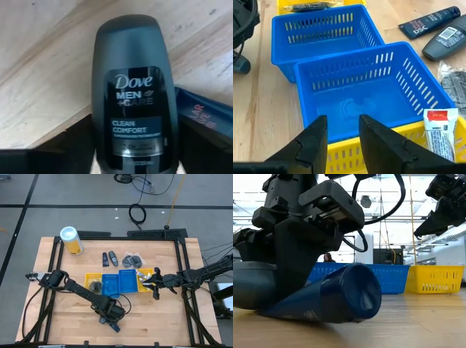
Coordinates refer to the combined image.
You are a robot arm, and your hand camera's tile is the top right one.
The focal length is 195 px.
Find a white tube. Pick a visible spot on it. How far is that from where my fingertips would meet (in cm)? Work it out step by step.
Where the fingertips would meet: at (342, 122), depth ≈ 10.9 cm
White tube: at (440, 132), depth ≈ 17.3 cm
Forward = object depth - fingertip depth = 17.3 - 10.9 = 6.4 cm
Right of the fingertips ≈ 9.4 cm
Down from the fingertips ≈ 2.1 cm
Straight-line distance = sqrt(forward^2 + right^2 + down^2) = sqrt(6.4^2 + 9.4^2 + 2.1^2) = 11.6 cm
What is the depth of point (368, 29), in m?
0.298
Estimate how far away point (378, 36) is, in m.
0.270
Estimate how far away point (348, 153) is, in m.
0.185
